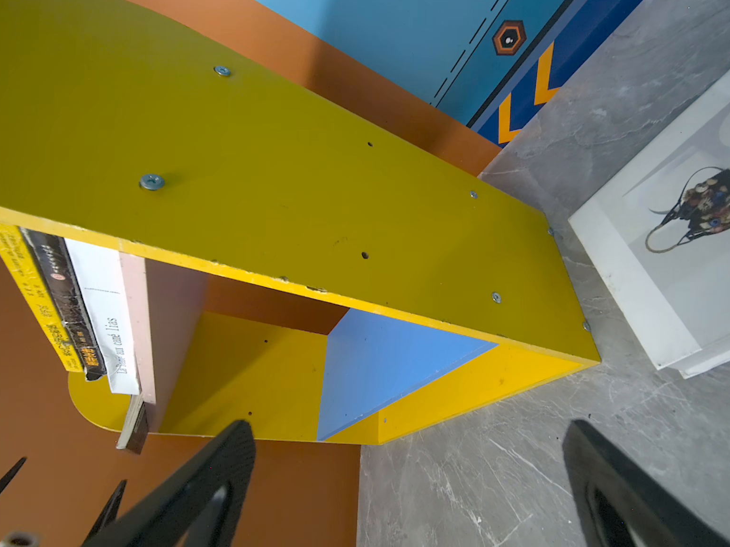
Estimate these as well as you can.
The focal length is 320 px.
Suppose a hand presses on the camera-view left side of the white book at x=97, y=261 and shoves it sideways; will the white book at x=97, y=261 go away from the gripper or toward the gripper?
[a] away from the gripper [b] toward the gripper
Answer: b
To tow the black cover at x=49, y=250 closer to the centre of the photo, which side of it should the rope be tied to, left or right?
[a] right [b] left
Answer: a
